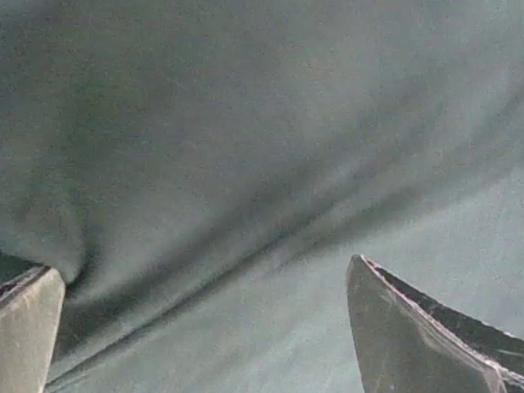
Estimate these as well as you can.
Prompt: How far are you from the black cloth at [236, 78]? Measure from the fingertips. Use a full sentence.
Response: The Euclidean distance from the gripper fingertips to the black cloth is 0.052 m.

